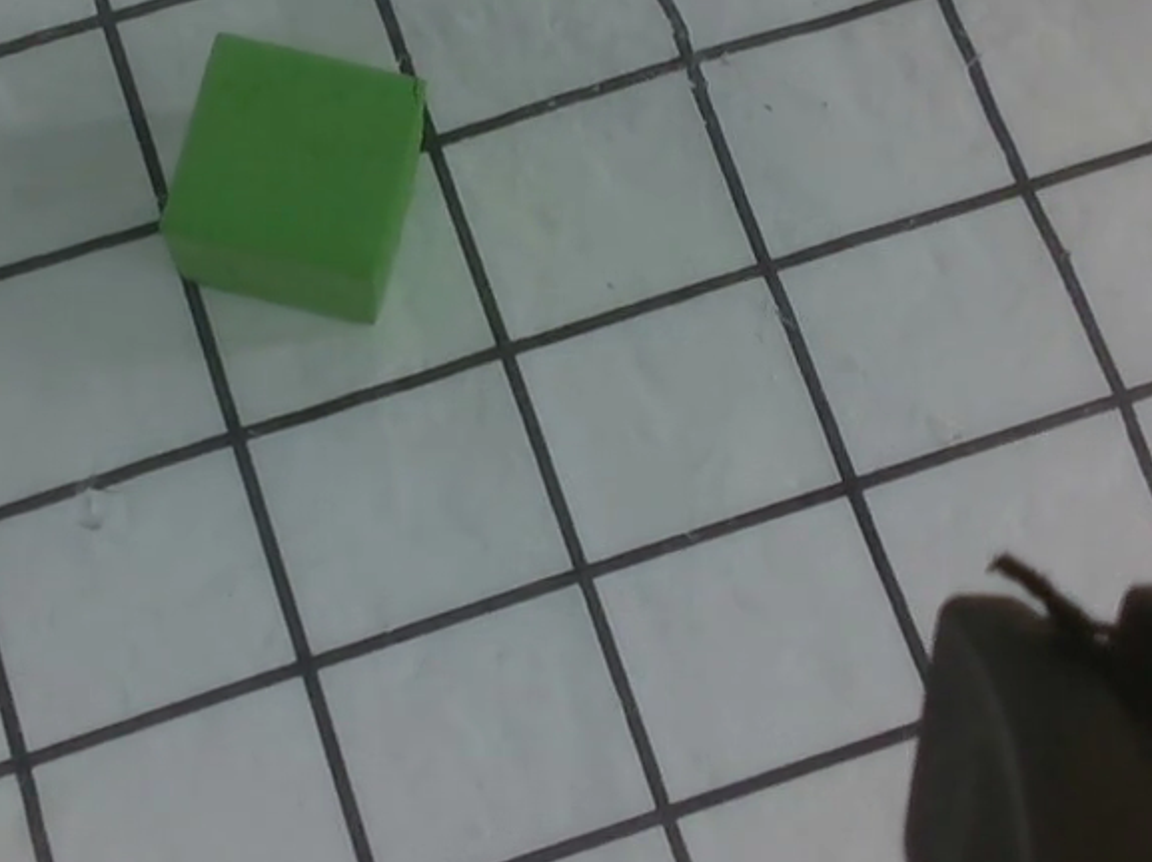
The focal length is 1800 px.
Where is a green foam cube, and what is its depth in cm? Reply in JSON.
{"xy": [304, 140], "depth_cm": 28.1}
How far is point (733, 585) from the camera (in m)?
0.300
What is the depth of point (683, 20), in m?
0.330
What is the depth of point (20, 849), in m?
0.285
